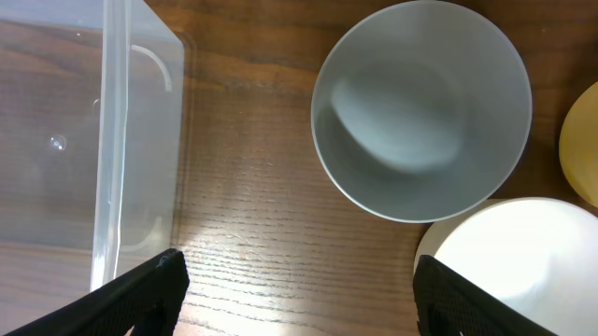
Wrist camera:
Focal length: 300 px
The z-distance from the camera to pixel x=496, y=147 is 0.18 m.
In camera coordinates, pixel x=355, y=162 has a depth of 0.21 m.
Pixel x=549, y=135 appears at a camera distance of 0.21 m.
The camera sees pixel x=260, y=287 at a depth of 0.23 m.
